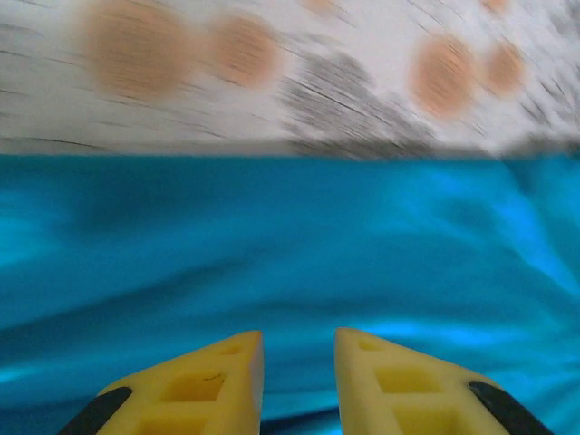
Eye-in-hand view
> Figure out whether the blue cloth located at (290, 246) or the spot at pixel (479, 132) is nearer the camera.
That would be the blue cloth located at (290, 246).
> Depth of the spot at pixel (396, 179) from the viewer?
Its depth is about 16.7 cm.
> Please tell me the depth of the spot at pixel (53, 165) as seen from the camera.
Estimated at 12.8 cm.
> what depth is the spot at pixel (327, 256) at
The camera is 16.6 cm from the spot at pixel (327, 256).
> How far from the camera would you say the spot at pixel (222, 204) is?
Estimated at 15.0 cm.
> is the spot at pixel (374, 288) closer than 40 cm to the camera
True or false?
true
